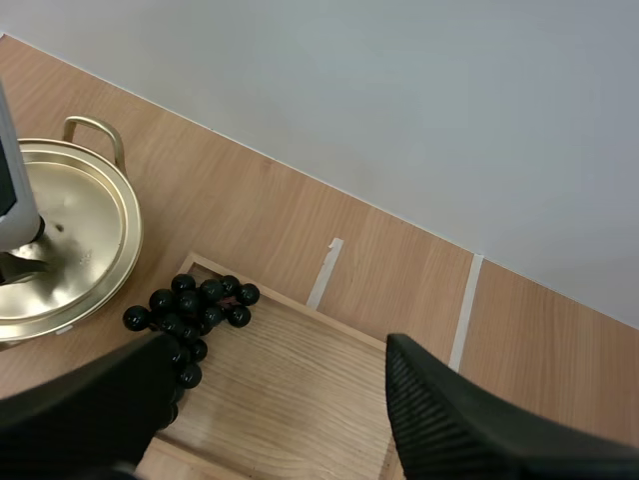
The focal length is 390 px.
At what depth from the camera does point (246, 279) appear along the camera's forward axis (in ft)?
1.231

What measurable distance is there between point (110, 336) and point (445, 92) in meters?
0.356

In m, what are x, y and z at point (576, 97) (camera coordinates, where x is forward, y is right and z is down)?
(0.259, 0.172, -0.099)

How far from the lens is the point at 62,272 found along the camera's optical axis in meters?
0.297

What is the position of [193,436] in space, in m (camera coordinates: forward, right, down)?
(0.330, -0.111, 0.165)

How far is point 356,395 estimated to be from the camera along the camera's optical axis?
0.370m

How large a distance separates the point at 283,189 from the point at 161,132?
0.153 m

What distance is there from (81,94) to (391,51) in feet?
1.184

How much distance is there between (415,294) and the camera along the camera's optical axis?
0.431m

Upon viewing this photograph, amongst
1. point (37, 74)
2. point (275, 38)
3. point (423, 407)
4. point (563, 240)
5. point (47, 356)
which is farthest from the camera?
point (37, 74)

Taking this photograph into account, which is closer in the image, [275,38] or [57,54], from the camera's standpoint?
[275,38]

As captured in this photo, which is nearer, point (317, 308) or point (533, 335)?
point (317, 308)

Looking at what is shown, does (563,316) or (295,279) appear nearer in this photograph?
(295,279)

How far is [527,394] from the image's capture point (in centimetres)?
41.4

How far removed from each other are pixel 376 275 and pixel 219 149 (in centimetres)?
23.1

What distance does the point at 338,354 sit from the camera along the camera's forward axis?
38.0cm

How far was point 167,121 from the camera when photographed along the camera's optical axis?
447mm

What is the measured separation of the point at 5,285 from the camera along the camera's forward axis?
0.932 feet

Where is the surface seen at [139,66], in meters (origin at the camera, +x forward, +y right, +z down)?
(0.404, -0.193, -0.187)

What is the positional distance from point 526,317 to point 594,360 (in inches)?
3.67

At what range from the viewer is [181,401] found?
0.337 m

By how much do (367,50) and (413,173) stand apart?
0.449 ft

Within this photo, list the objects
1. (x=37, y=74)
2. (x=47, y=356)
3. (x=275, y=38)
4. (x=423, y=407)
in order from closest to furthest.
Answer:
(x=423, y=407) < (x=275, y=38) < (x=47, y=356) < (x=37, y=74)
